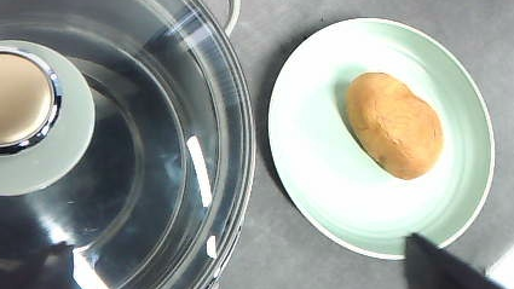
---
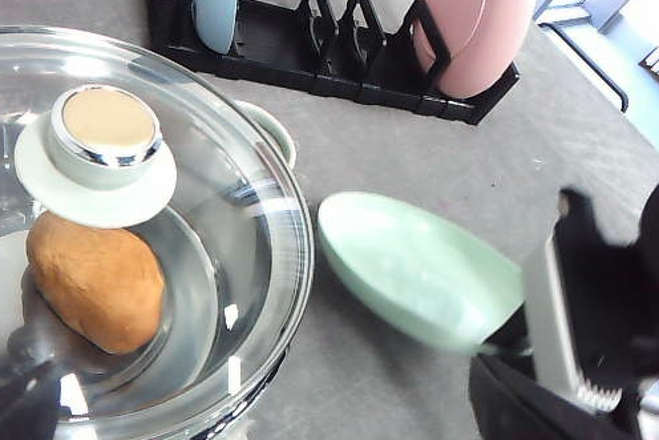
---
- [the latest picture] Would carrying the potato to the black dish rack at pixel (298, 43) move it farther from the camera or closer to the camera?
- farther
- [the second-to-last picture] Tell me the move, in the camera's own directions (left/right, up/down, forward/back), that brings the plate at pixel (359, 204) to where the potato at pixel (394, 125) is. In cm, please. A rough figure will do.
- 2 cm to the right; 7 cm up; 2 cm back
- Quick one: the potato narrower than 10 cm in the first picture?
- yes
